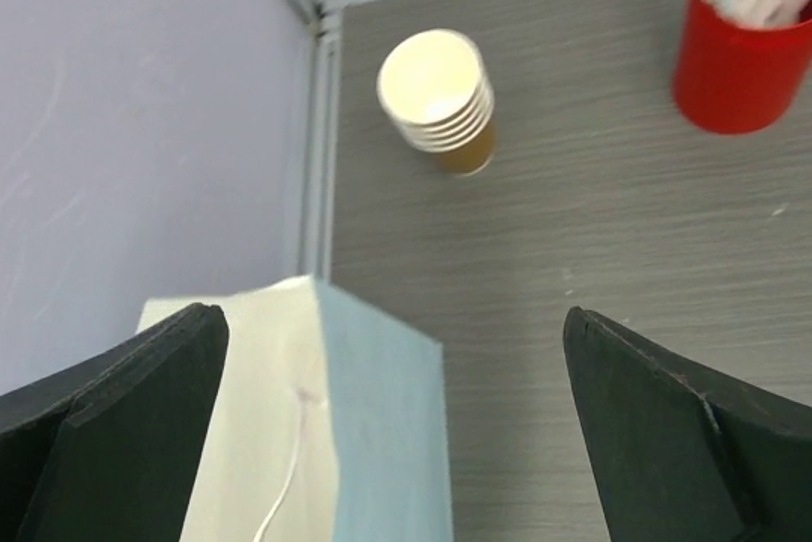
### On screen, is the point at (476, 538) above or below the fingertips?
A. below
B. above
A.

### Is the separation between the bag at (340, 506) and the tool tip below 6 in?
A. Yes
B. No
B.

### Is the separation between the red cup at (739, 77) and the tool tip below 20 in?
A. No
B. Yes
B.

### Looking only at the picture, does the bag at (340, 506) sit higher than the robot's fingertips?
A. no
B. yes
A.

